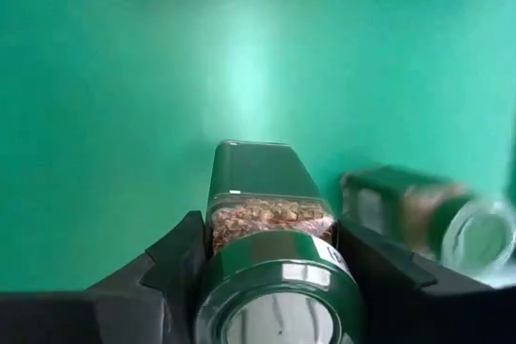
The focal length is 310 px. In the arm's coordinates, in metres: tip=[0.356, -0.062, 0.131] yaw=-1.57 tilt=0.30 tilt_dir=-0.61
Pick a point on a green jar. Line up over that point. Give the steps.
Green jar: at (267, 243)
Going straight down, the gripper lands at: (271, 226)
Gap right in the image ≈ -0.010 m
Gap up in the image ≈ 0.005 m (measured parallel to the ground, though from here the point appears below the landing spot)
Image right, in the arm's axes = (cos(yaw), sin(yaw)) = (cos(-1.57), sin(-1.57)) = (0.001, -1.000)
Image up, in the arm's axes = (-sin(yaw), cos(yaw)) = (1.000, 0.001)
Move = gap right × image right + gap up × image up = -0.010 × (0.001, -1.000) + 0.005 × (1.000, 0.001) = (0.005, 0.010) m
Target = tip + move = (0.356, -0.062) + (0.005, 0.010) = (0.361, -0.052) m
Length of the move = √(0.005² + 0.010²) = 0.011 m
Lined up before moving (within 0.02 m)? 0.011 < 0.02, so yes
